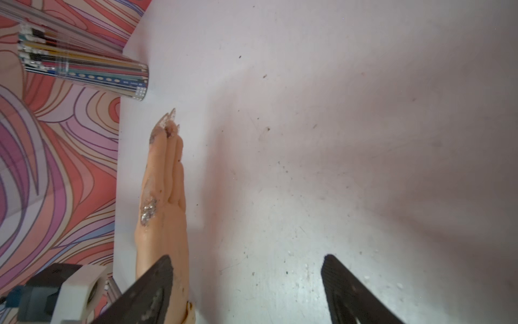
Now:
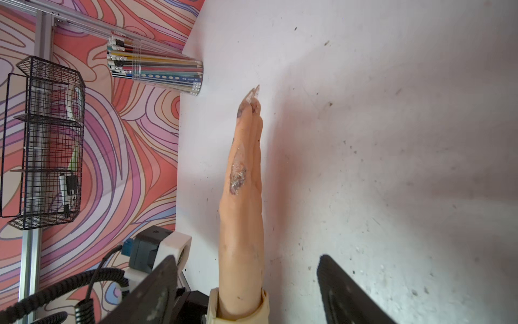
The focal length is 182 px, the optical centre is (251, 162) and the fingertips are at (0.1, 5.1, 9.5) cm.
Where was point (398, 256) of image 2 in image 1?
[316, 255]
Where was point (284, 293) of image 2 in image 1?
[232, 300]
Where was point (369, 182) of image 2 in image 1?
[296, 197]
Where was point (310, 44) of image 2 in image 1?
[252, 74]
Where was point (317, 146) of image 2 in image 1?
[258, 164]
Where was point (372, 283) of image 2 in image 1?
[300, 280]
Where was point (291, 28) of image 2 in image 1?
[236, 56]
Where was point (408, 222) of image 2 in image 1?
[322, 228]
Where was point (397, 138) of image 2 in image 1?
[314, 162]
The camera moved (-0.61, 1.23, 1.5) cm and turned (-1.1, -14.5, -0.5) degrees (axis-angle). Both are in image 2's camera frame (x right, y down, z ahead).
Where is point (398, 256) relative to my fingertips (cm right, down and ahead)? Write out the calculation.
Same point in image 1: (316, 255)
Lens distortion: small
Without the rotation = (316, 255) rotated by (1.1, 14.5, 0.5) degrees = (372, 264)
Shift in x = 372 - 398 = -26 px
Pixels from centre = 372 - 251 = 121 px
Depth = (focal length * move right - pixels from centre * move ahead) / shift = (182 * (-0.61) - 121 * 1.5) / (-26) = (-111.02 - 181.5) / (-26) = -292.52 / (-26) = 11.3 cm
Right of the camera ≈ 9.2 cm
Down from the camera ≈ 5.5 cm
Offset = (right, down, depth) - fingertips = (9.2, 5.5, 11.3) - (0.1, 5.1, 9.5) = (9.1, 0.4, 1.8) cm
Between the fingers? no
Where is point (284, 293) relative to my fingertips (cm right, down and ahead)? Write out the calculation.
Same point in image 1: (232, 300)
Lens distortion: small
Without the rotation = (232, 300) rotated by (1.1, 14.5, 0.5) degrees = (277, 295)
Shift in x = 277 - 284 = -7 px, too small to triangulate
Depth ≈ 19.2 cm
Right of the camera ≈ 3.5 cm
Down from the camera ≈ 13.0 cm
Offset = (right, down, depth) - fingertips = (3.5, 13.0, 19.2) - (0.1, 5.1, 9.5) = (3.4, 7.9, 9.7) cm
Between the fingers? no
